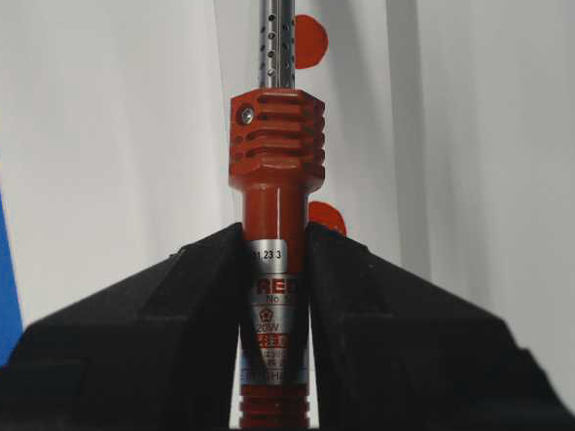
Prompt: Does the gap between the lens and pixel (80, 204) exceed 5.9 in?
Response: Yes.

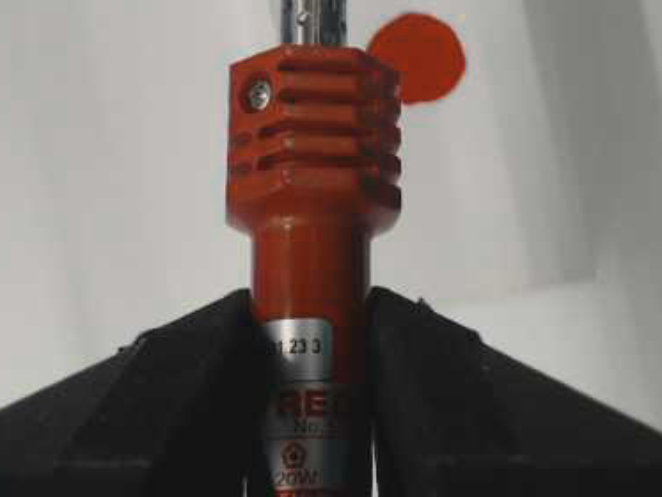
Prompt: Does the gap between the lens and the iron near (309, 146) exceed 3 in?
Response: Yes.

